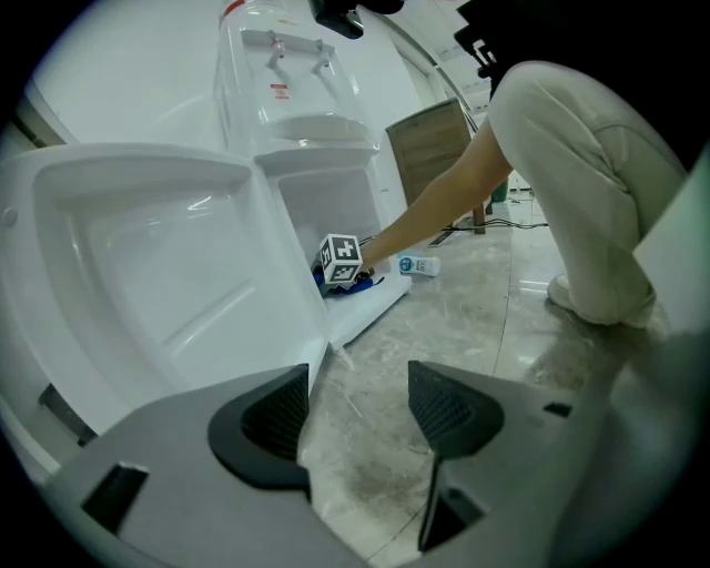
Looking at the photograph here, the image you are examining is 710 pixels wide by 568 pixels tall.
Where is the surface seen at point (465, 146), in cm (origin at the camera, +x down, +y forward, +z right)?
(-72.4, 65.4, 57.7)

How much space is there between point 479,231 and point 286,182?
999 millimetres

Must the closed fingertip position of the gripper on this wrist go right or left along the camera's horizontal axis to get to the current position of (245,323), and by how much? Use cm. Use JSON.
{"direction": "left", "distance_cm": 14.7}

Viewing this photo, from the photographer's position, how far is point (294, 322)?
0.862 ft

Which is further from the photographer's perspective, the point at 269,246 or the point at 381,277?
the point at 381,277

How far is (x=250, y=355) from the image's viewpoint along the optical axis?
178 millimetres

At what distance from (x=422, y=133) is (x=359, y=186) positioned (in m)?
0.822

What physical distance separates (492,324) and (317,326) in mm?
352

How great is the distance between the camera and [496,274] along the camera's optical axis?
1.427 feet

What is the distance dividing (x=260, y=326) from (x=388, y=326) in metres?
0.273

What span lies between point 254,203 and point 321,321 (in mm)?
229

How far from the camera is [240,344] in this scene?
170 millimetres

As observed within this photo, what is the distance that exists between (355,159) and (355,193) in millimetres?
90

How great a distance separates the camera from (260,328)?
20.3 centimetres

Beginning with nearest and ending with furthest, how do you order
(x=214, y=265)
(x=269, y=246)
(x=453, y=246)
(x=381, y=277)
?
1. (x=214, y=265)
2. (x=269, y=246)
3. (x=381, y=277)
4. (x=453, y=246)

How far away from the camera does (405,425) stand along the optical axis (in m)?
0.182

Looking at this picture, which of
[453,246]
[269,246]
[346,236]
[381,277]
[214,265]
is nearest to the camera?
[214,265]

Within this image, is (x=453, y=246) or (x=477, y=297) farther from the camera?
(x=453, y=246)

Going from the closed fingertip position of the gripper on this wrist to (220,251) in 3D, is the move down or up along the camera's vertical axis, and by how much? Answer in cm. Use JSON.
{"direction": "up", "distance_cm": 9.2}

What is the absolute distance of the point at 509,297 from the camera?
33.0cm

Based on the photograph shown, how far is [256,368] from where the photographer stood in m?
0.180

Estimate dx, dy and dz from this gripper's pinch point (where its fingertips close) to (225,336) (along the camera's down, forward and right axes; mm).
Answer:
(8, 45, -155)

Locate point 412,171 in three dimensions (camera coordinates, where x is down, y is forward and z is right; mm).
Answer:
(-714, 931, 353)

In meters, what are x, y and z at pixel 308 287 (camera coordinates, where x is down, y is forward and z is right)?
(0.010, 0.295, -0.087)

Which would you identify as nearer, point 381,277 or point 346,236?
point 346,236

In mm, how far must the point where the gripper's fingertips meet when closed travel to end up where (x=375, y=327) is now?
283

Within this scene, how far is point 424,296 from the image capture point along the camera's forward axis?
44.9 cm
